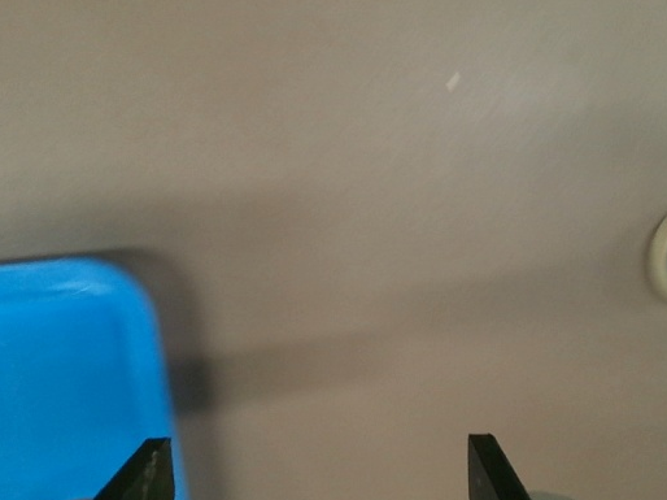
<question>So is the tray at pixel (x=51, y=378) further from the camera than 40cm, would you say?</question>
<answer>No.</answer>
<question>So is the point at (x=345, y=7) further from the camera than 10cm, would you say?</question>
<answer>Yes.</answer>
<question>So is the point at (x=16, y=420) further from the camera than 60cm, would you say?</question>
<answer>No.</answer>
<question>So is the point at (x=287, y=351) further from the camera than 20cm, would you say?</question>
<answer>Yes.</answer>
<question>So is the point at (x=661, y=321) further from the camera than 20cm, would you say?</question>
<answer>Yes.</answer>
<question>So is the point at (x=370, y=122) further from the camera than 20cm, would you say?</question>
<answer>Yes.</answer>
